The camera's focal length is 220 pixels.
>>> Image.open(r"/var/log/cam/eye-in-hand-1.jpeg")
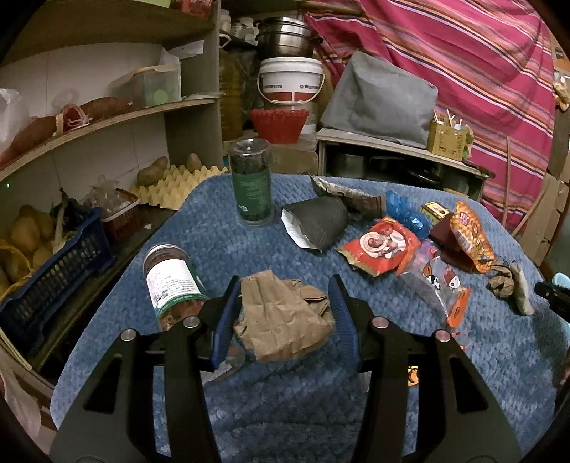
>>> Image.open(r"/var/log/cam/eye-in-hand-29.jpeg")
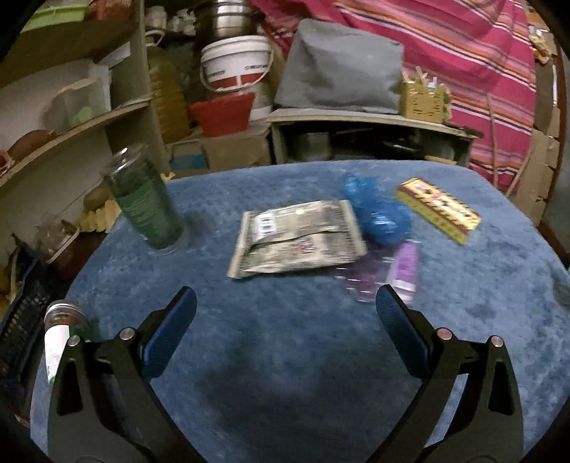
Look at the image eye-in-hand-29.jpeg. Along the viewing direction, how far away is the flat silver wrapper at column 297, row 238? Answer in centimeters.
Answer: 20.7 centimeters
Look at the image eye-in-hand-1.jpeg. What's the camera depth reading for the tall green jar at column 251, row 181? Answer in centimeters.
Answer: 28.2 centimeters
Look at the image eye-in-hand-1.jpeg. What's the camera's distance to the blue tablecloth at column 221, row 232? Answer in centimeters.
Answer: 32.1 centimeters
